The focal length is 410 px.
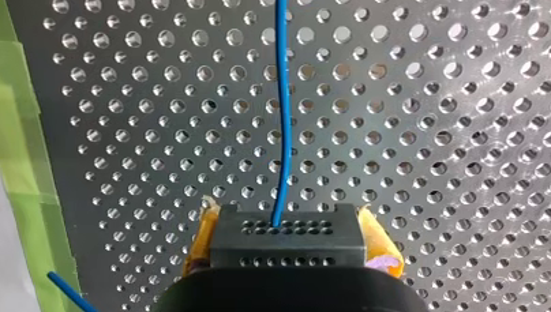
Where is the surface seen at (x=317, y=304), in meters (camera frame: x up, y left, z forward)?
(-0.027, -0.007, 0.073)

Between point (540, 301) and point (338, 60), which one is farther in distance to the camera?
point (540, 301)

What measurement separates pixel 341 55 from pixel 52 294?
304 mm

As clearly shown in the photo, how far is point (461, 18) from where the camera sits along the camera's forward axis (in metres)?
0.22

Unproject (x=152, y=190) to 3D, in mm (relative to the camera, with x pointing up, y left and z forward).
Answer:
(-24, 86, 286)

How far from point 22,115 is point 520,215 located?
329 millimetres

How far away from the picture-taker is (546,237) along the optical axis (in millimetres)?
264

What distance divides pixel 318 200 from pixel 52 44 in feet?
0.62

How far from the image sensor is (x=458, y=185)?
0.839 ft

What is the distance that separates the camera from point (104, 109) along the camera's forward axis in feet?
0.87

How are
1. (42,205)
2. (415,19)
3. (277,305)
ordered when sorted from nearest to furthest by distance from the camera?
(277,305), (415,19), (42,205)

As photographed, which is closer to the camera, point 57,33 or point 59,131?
point 57,33

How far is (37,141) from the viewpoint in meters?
0.28

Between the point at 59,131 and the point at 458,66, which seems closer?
the point at 458,66

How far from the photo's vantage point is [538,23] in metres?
0.21

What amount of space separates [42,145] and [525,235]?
0.33 m

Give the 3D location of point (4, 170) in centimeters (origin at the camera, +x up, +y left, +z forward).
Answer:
(-1.1, 19.3, 29.6)

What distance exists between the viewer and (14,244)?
12.84 inches

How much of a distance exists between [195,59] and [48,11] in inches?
3.51

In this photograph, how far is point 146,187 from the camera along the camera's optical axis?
11.25 inches

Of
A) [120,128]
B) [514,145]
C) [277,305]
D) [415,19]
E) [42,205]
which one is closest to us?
[277,305]

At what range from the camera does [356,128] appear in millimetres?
248

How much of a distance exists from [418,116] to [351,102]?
0.130ft
